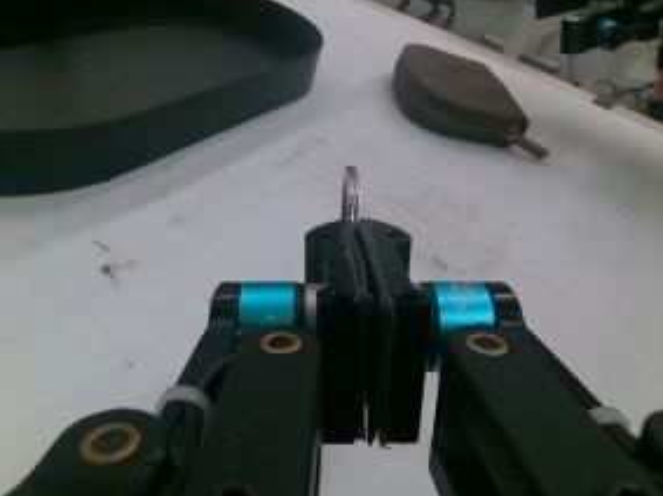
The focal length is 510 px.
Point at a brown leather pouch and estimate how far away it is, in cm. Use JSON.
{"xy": [458, 101], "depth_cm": 34.1}
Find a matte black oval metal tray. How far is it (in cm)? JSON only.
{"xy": [5, 87], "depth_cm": 26.2}
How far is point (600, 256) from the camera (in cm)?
28.7
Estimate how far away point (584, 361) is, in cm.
21.5
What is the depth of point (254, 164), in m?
0.267
